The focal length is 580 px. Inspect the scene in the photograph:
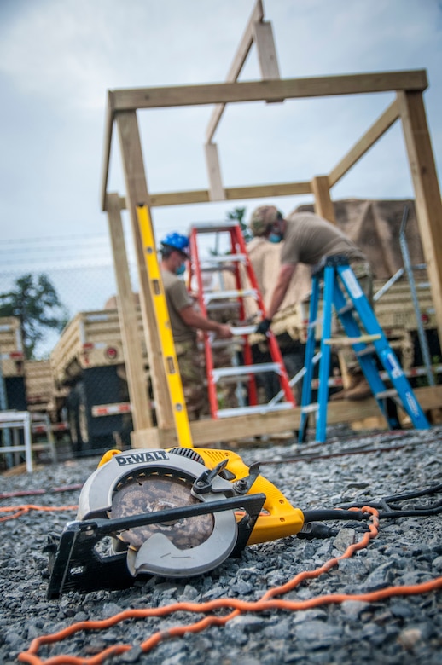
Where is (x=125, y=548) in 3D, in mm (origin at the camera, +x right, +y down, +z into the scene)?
(-273, 616, 1656)

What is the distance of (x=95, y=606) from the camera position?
1.68 meters

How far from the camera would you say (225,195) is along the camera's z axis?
23.8ft

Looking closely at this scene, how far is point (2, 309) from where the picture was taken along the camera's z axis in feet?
92.4

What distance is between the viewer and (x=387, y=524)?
2025 mm

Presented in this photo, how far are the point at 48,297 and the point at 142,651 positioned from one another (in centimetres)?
2841

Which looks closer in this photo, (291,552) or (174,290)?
(291,552)

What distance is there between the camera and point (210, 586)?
1637mm

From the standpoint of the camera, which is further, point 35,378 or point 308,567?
point 35,378

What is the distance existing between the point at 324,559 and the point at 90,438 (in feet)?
25.0

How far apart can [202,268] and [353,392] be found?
2.12 metres

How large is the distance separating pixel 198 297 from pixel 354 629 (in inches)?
206

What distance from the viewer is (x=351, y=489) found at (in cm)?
277

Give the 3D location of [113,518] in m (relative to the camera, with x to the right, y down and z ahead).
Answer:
(-0.29, 0.50, 1.57)

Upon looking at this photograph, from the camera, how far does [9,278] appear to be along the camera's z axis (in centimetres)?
998

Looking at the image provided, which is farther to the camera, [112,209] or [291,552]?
[112,209]

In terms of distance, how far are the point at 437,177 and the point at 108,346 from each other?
5229 mm

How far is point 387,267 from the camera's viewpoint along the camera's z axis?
8703 millimetres

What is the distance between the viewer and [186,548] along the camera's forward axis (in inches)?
66.3

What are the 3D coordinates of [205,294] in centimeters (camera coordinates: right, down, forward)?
(-17, -40, 618)

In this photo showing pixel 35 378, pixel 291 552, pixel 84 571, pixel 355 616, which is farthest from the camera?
pixel 35 378

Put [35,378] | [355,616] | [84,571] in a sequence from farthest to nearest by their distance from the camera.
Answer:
1. [35,378]
2. [84,571]
3. [355,616]

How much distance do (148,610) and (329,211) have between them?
6.26 meters
